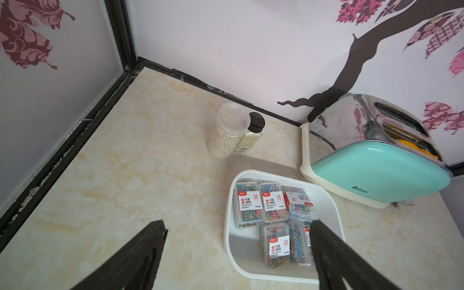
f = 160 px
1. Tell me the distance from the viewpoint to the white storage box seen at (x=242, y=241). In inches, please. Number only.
12.5
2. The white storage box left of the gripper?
No.
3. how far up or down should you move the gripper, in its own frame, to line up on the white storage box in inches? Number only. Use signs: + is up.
-8.7
